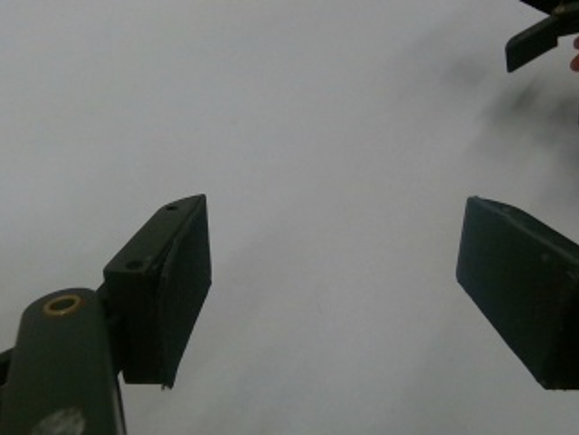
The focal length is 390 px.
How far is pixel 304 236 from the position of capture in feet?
0.710

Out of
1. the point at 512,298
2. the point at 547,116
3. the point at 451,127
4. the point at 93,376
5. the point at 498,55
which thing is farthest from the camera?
the point at 498,55

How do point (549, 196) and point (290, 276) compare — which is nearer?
point (290, 276)

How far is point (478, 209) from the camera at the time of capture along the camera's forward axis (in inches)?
3.75

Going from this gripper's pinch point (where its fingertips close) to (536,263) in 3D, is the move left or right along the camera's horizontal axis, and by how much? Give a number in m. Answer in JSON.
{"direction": "right", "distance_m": 0.037}

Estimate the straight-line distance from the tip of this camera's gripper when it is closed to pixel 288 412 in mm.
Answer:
97

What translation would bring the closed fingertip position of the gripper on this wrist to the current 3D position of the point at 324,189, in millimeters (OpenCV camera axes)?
(10, -19, 127)

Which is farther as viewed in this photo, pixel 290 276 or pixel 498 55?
pixel 498 55

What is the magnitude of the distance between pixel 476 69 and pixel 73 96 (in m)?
0.324

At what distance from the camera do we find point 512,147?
0.969ft

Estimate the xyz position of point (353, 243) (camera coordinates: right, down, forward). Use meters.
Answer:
(0.036, 0.015, 0.220)

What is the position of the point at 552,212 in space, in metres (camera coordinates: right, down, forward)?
(0.179, -0.003, 0.263)

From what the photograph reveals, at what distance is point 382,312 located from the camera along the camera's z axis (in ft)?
0.653

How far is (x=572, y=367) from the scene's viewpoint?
0.072 m

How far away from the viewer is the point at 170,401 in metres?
0.160

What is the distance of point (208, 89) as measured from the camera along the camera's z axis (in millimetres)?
270

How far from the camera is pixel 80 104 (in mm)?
241

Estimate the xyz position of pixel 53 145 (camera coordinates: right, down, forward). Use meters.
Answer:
(-0.132, -0.040, 0.221)

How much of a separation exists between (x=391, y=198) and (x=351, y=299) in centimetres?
7.7

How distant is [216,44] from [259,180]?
134mm

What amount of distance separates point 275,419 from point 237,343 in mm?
36

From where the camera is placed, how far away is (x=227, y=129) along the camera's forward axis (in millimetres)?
251

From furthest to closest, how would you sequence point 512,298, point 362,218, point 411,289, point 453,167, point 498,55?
point 498,55 > point 453,167 > point 362,218 > point 411,289 > point 512,298

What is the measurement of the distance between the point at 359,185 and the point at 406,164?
4.3 cm

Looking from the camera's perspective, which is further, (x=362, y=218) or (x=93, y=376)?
(x=362, y=218)

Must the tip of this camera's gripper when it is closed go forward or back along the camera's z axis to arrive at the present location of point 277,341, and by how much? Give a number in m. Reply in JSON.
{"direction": "forward", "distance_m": 0.070}

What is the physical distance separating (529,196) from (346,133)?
13.4 cm
